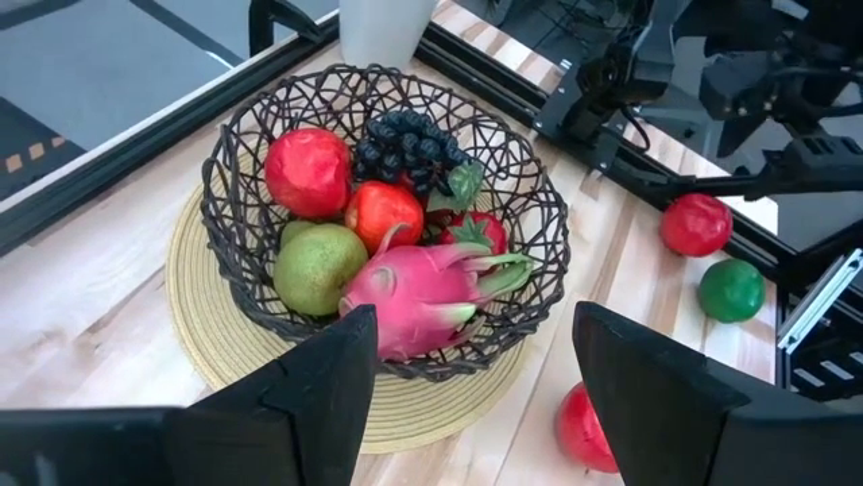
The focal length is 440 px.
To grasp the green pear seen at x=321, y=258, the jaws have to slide left.
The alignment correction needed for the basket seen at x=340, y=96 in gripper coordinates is 109 mm to the left and 48 mm up.
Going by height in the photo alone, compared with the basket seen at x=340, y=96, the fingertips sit lower.
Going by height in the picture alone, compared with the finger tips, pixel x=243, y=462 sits lower.
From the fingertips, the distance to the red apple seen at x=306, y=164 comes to 302 mm.
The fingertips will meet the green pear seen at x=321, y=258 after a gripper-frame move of 102 mm to the left, 71 mm down and 227 mm forward.
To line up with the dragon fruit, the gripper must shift left.
